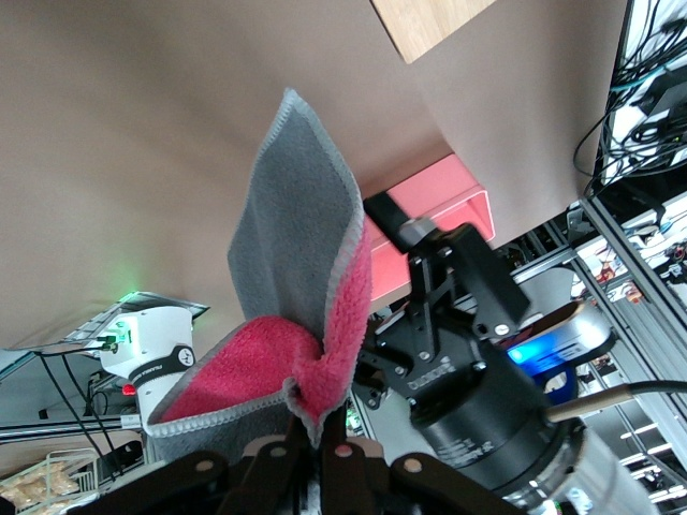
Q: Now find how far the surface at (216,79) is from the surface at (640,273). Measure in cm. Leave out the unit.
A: 138.5
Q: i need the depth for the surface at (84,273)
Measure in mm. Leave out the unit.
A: 661
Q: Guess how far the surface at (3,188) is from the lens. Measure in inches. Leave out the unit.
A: 18.9
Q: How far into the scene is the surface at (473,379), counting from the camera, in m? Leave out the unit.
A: 0.262
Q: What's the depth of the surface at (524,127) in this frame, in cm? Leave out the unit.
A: 78.1
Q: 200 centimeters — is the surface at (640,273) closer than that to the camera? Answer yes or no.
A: Yes
